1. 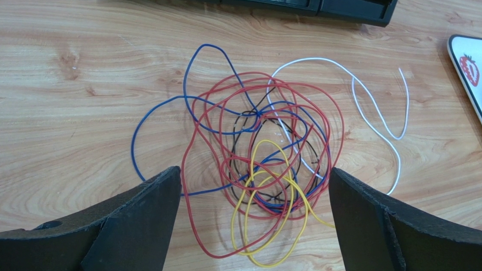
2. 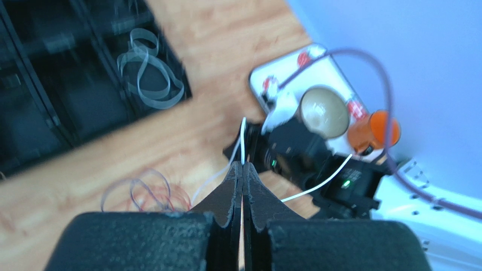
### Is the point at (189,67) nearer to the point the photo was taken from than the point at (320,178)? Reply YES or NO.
NO

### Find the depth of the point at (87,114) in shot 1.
Roughly 23.5 cm

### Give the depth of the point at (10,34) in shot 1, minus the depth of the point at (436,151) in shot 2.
-35.7 cm

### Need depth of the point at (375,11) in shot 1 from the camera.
Roughly 35.9 cm

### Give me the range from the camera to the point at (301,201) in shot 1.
Roughly 26.2 cm

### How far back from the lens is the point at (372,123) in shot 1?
Roughly 33.7 cm

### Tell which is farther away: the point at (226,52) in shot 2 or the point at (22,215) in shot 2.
The point at (226,52) in shot 2

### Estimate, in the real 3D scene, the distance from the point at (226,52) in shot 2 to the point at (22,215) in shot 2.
Roughly 52.4 cm

